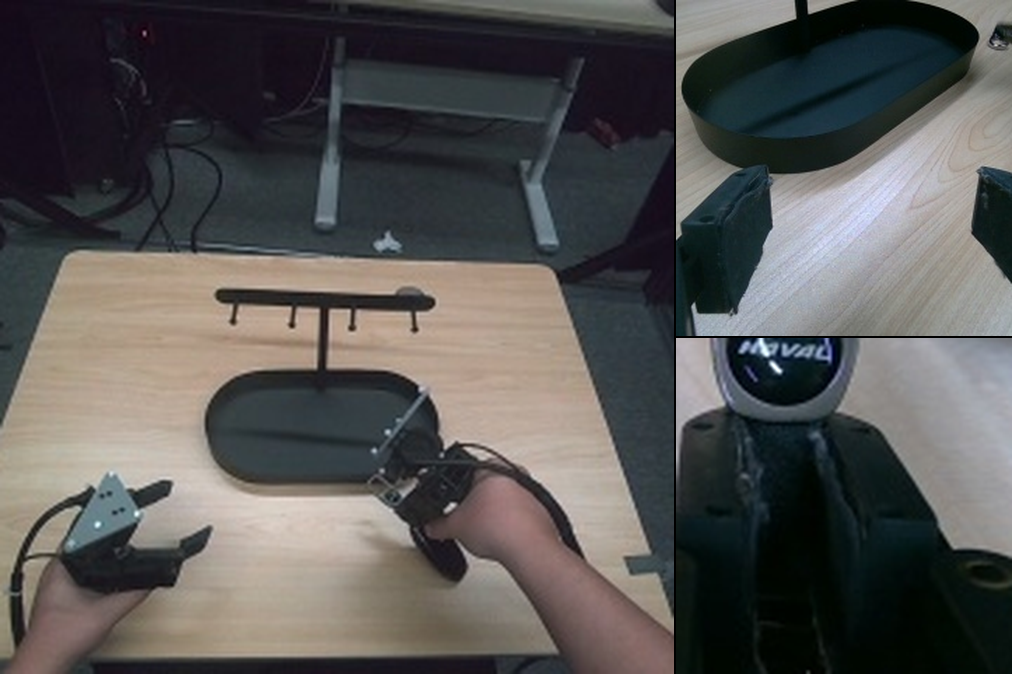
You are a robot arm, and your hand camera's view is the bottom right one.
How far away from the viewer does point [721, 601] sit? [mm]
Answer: About 75 mm.
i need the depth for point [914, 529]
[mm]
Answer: The depth is 77 mm.
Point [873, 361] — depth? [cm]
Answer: 16 cm.
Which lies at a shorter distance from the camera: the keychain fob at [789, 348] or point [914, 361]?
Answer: The keychain fob at [789, 348], I think.
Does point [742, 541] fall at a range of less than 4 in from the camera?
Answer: Yes
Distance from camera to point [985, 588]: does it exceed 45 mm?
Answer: Yes
